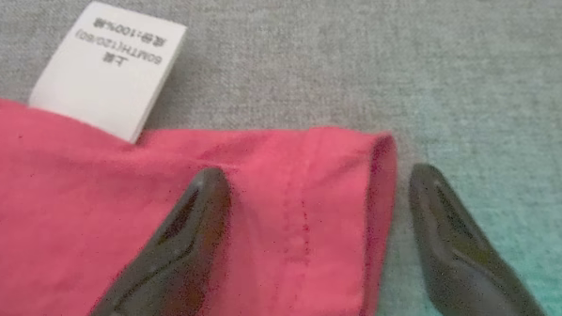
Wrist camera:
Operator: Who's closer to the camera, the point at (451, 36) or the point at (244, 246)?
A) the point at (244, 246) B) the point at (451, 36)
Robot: A) the point at (244, 246)
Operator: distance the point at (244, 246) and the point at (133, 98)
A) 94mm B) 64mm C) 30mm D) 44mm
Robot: D) 44mm
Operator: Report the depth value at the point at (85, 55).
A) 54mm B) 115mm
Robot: B) 115mm
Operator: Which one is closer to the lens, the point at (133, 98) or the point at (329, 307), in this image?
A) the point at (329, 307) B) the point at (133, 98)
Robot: A) the point at (329, 307)
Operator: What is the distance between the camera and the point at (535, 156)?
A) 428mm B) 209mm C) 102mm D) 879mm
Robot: C) 102mm
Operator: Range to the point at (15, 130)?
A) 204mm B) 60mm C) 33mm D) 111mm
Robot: D) 111mm
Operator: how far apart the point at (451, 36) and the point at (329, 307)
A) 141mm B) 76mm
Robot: B) 76mm
